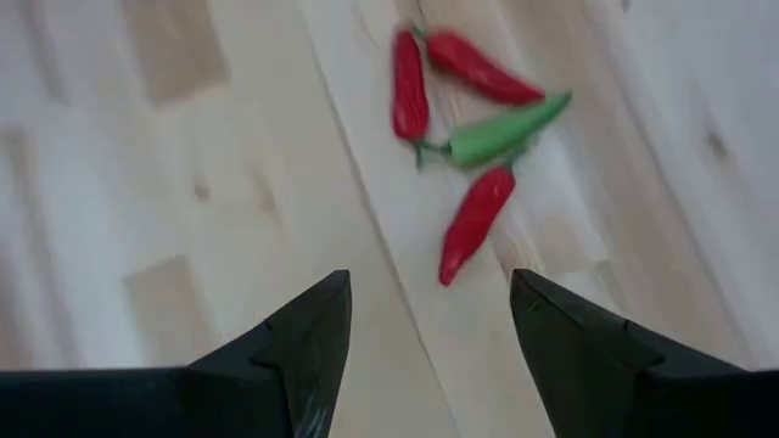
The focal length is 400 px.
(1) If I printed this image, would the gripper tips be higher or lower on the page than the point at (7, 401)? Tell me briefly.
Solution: The gripper tips are higher in the image.
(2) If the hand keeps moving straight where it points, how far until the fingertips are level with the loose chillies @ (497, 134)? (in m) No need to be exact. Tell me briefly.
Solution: About 0.08 m, forward only.
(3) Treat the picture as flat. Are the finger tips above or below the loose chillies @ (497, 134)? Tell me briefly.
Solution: In the picture, the finger tips are below the loose chillies @ (497, 134).
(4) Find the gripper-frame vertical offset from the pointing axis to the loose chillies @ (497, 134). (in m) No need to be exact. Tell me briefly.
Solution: Around 0.03 m up, I think.
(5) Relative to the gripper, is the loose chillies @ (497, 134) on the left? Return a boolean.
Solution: False
